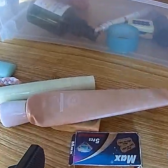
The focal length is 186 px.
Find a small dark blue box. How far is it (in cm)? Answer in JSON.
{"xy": [105, 150], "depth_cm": 12.9}
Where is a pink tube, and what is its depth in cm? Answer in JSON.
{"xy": [88, 108], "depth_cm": 13.9}
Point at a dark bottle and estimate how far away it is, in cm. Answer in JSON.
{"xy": [55, 21], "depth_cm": 19.2}
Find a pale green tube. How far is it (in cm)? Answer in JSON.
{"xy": [37, 90], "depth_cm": 14.9}
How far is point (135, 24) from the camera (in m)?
0.17
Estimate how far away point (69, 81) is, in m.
0.16
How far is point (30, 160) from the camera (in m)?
0.09
